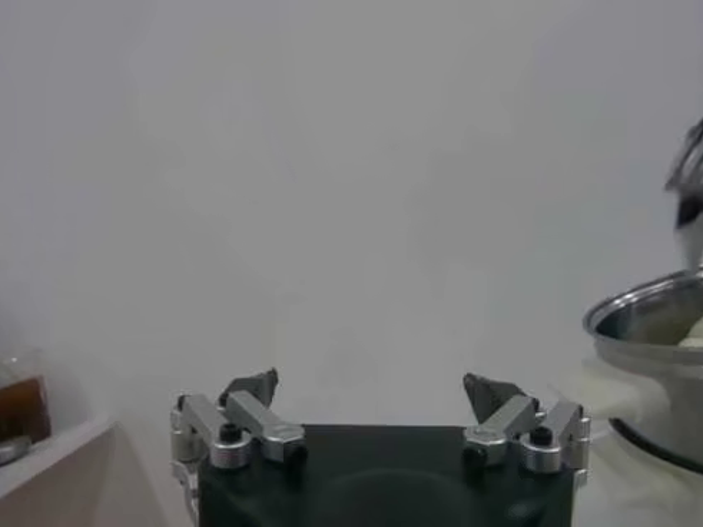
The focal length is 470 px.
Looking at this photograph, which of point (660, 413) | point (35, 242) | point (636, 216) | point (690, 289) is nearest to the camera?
point (660, 413)

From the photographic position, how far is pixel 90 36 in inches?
26.00

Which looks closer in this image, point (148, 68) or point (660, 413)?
point (660, 413)

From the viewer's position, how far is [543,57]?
0.615 meters

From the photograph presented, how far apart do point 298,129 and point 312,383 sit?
35.2cm

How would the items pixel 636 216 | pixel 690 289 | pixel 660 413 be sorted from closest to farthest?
pixel 660 413, pixel 690 289, pixel 636 216

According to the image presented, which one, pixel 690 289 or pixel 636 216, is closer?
pixel 690 289

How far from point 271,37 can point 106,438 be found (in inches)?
24.49

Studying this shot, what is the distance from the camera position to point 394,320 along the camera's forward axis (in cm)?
64.8

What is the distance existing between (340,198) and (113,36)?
15.44 inches

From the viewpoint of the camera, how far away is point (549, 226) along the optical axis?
2.047ft

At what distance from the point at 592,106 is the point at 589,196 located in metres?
0.118

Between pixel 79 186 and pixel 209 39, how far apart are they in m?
0.279

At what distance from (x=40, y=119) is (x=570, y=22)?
744mm

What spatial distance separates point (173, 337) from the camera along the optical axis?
26.59 inches

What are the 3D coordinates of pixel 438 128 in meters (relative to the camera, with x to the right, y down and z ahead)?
(0.117, -0.181, 0.629)

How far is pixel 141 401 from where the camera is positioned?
685mm

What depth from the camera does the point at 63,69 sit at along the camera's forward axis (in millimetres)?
666

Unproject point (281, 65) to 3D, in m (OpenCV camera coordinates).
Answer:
(-0.096, -0.270, 0.642)

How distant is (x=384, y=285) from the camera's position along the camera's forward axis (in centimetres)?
64.7

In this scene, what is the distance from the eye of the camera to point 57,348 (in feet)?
2.263

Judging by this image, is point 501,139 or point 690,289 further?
point 501,139

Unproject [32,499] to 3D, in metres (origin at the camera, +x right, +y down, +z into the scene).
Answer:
(-0.473, 0.348, 0.692)
